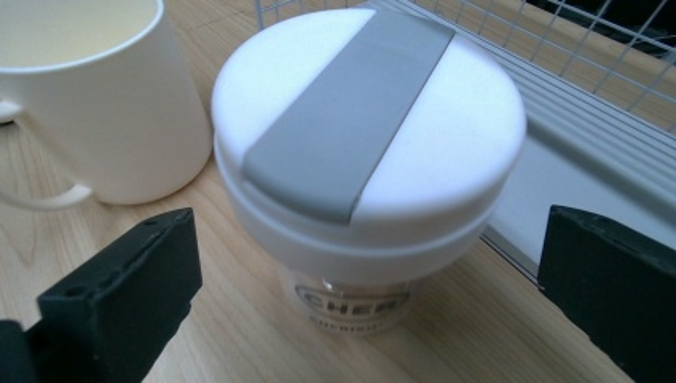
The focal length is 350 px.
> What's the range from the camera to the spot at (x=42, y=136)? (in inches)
about 5.9 inches
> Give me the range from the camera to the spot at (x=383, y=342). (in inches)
about 6.2 inches
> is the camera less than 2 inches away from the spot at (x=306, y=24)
no
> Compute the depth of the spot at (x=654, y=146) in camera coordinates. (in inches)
about 8.7 inches
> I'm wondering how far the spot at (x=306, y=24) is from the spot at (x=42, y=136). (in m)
about 0.129 metres
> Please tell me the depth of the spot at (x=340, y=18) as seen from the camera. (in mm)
about 116 millimetres
